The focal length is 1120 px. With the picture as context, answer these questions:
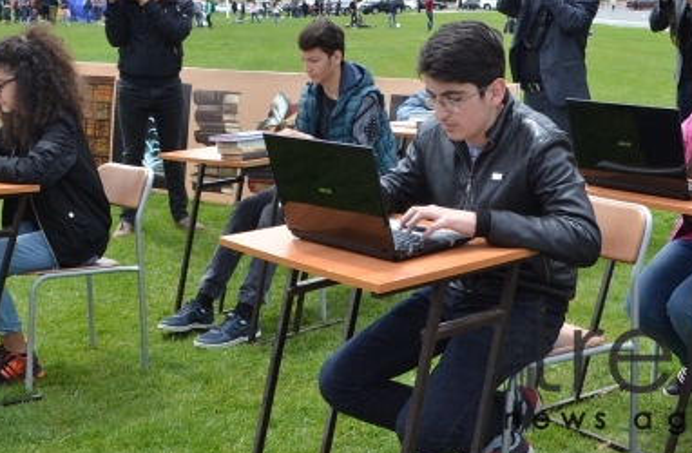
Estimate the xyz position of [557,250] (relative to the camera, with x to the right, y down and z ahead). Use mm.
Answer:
(648, 75, 3422)

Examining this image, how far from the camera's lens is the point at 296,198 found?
361 centimetres

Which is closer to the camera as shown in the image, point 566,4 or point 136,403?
point 136,403

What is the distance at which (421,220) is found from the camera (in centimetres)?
343

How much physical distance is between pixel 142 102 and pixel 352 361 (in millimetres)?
5292

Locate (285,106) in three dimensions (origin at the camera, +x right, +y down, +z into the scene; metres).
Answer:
(-0.40, -0.80, 7.46)

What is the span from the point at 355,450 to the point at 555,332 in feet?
3.83

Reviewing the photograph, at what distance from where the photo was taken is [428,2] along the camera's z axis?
52.9 meters

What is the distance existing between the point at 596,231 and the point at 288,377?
2407 mm

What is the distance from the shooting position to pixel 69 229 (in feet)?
17.8

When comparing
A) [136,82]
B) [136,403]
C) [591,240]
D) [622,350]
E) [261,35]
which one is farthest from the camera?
[261,35]

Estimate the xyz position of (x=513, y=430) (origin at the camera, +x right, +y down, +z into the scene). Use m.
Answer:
(0.60, 0.73, 4.01)

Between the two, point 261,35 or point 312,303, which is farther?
point 261,35

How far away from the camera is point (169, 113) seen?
28.8 feet

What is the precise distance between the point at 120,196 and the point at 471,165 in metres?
2.52

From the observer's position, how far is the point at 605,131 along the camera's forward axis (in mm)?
4383

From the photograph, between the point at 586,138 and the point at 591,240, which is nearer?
the point at 591,240

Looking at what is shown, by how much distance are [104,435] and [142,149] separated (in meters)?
4.18

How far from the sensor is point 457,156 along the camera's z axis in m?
3.81

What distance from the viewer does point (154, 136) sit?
386 inches

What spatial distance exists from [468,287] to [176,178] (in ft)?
19.0

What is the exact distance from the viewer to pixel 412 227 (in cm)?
346

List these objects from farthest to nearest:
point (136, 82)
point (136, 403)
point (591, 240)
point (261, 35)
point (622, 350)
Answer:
point (261, 35) > point (136, 82) > point (136, 403) > point (622, 350) > point (591, 240)
